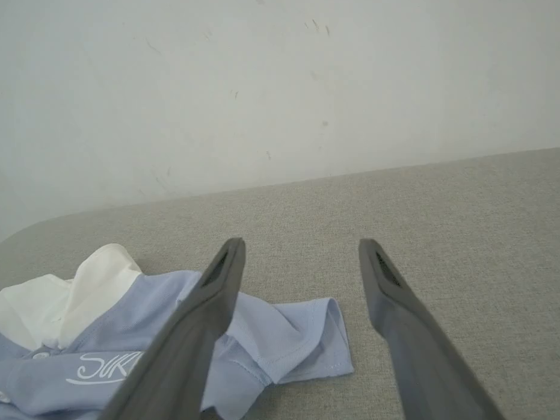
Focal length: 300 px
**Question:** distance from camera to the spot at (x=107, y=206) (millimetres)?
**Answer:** Roughly 753 mm from the viewpoint.

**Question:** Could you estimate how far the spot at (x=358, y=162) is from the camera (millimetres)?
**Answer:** About 598 mm.

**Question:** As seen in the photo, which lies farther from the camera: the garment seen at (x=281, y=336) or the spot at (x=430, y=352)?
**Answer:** It's the garment seen at (x=281, y=336).

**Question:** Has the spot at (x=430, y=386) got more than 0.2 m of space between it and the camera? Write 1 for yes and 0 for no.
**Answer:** 0

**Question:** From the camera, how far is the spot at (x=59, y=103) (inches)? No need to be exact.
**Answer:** Roughly 23 in.

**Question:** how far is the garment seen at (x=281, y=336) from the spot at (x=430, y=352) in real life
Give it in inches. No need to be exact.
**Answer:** About 7 in.

